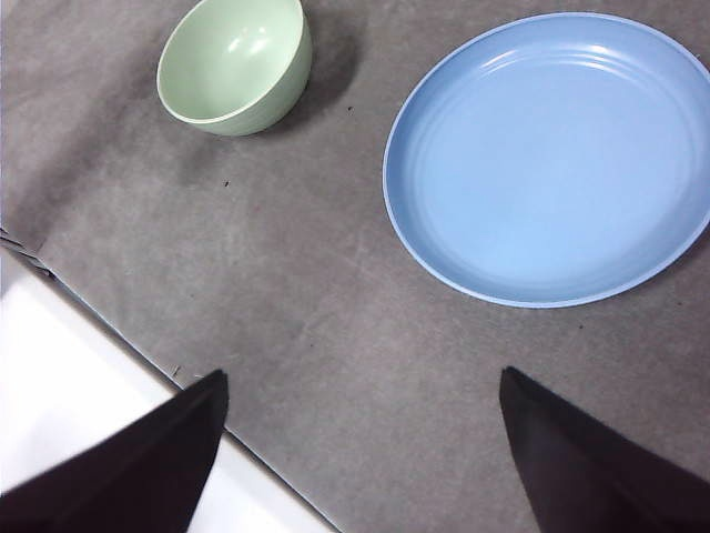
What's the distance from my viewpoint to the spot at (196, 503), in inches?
about 4.2 inches
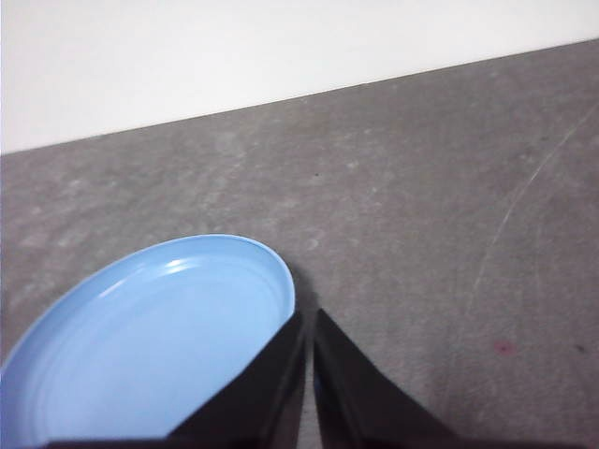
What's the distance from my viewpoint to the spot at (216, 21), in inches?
about 26.2 inches
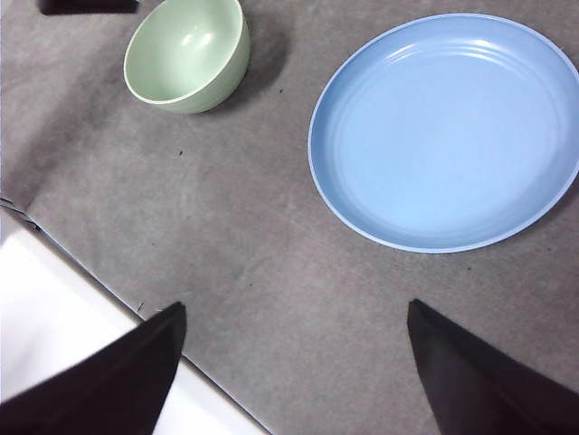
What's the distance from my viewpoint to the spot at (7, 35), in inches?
about 25.3 inches
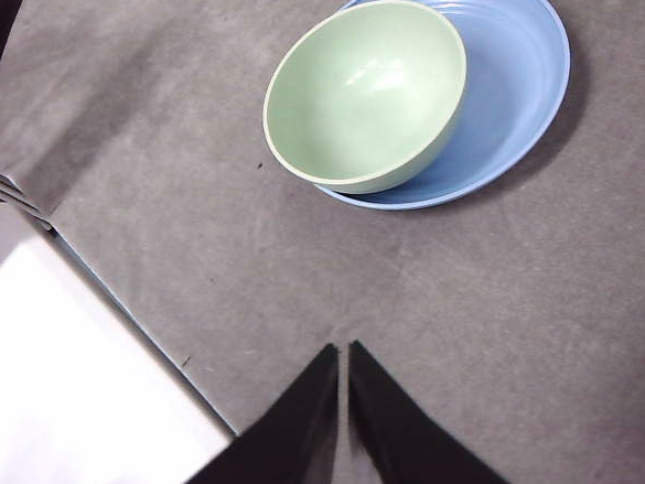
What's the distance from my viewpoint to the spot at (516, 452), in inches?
about 10.2 inches
